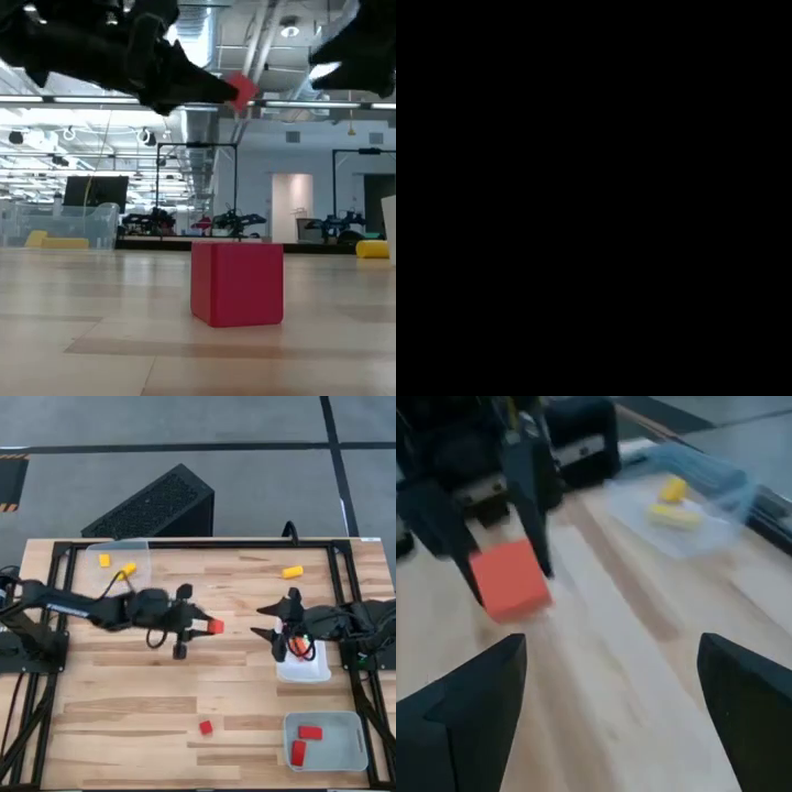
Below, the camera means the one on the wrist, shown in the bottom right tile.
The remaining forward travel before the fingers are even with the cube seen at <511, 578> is 0.07 metres.
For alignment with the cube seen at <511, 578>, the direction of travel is left.
